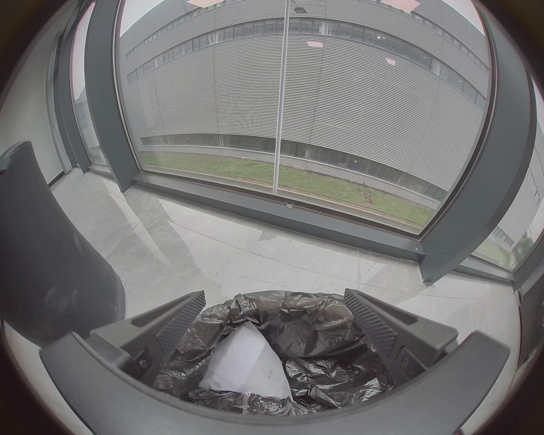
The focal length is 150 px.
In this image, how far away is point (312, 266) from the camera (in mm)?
401

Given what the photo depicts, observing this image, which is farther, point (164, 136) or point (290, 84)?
point (164, 136)

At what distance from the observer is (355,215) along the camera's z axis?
0.46 m

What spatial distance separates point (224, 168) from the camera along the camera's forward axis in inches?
20.12

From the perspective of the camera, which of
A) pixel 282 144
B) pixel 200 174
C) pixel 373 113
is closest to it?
pixel 373 113

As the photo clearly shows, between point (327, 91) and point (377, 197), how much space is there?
1.077 feet

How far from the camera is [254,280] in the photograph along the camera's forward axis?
353 millimetres

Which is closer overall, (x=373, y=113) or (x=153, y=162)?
(x=373, y=113)

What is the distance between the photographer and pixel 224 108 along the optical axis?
0.36m

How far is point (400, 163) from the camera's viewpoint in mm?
306

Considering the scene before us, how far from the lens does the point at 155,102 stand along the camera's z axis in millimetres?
386

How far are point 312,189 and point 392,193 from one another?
251mm

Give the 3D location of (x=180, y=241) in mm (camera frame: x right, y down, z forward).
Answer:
(-286, 75, 415)

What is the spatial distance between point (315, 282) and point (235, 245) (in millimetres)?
247

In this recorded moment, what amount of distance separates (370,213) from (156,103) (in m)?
0.88

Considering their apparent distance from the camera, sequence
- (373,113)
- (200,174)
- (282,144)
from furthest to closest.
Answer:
1. (200,174)
2. (282,144)
3. (373,113)

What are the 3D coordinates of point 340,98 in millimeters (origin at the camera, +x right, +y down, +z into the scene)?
(163, -280, 268)

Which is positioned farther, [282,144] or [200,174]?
[200,174]

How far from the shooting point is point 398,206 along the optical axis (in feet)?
1.24

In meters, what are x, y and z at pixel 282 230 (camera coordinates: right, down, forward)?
(0.036, 0.042, 0.483)

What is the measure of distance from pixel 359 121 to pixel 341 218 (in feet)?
0.99

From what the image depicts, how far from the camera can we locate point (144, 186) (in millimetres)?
624

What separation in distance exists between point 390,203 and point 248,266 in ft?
1.53
